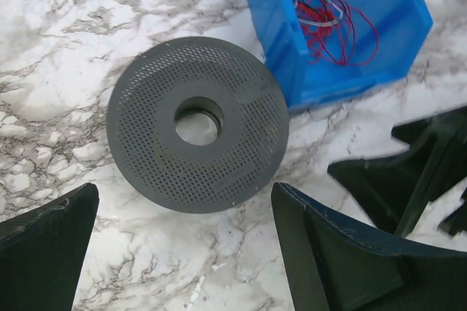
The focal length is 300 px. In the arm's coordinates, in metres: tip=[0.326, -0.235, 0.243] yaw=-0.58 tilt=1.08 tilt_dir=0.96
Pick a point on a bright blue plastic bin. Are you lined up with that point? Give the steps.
Bright blue plastic bin: at (397, 13)
Spot straight below the gripper: (183, 201)
Gap right in the picture ≈ 0.241 m
Gap up in the picture ≈ 0.208 m
Picture right, in the arm's axes = (cos(yaw), sin(yaw)) = (cos(-0.58), sin(-0.58)) = (0.836, -0.548)
Picture up, in the arm's axes = (-sin(yaw), cos(yaw)) = (0.548, 0.836)
Move = gap right × picture right + gap up × picture up = 0.241 × (0.836, -0.548) + 0.208 × (0.548, 0.836) = (0.315, 0.042) m
Goal = tip + move = (0.326, -0.235) + (0.315, 0.042) = (0.641, -0.193) m
Length of the move = √(0.315² + 0.042²) = 0.318 m
Lined up (within 0.02 m)? 0.318 ≥ 0.02, so no
